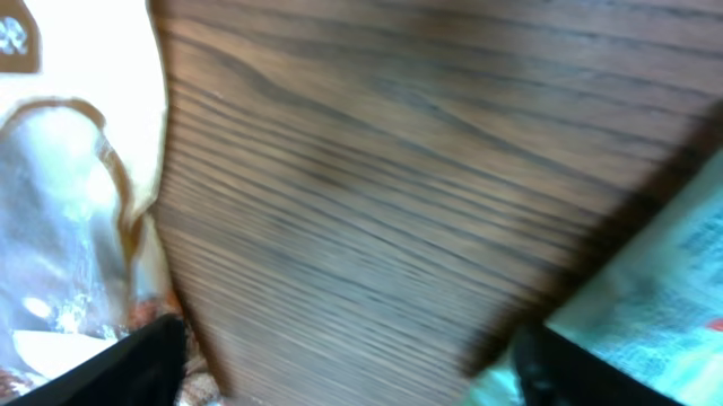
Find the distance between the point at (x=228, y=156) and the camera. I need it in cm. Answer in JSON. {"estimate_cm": 13.6}
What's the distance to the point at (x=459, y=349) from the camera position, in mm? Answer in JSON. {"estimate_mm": 138}
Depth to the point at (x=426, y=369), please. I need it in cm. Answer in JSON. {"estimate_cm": 14.5}
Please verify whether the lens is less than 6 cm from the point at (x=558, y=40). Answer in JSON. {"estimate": false}
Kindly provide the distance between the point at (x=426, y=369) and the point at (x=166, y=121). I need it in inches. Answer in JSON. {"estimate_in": 5.5}
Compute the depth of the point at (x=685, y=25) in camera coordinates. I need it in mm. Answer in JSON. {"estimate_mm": 89}
